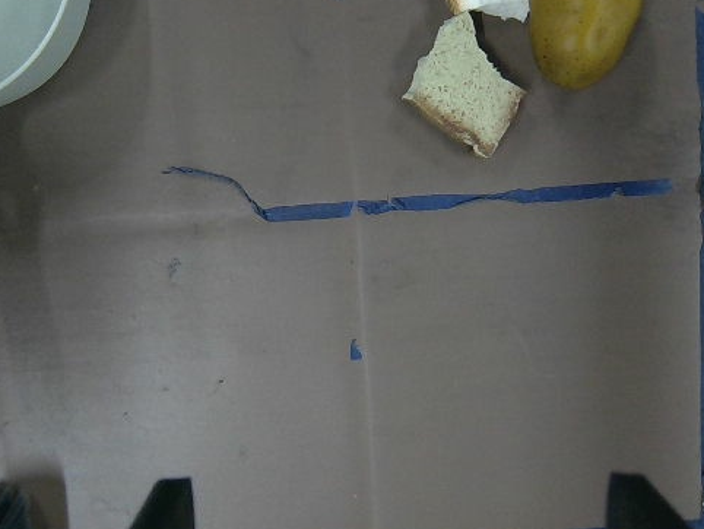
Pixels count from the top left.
**Compute the depth of the surface at (234, 425) in camera coordinates. Give it in meters. Roughly is fine. Just the number.**
0.46

**What's the distance between the surface at (409, 396) and the surface at (16, 79)? Give it in meters. Roughly is fine. Just the number.**
0.31

**What is the depth value of the surface at (409, 396)? Give it in meters. Roughly is fine. Just the number.**
0.46

**closer one? the surface at (285, 333) / the surface at (16, 79)**
surface at (16, 79)

**What's the depth of the surface at (491, 171) in this frame? Give it in meters. Roughly is fine. Just the number.**
0.45

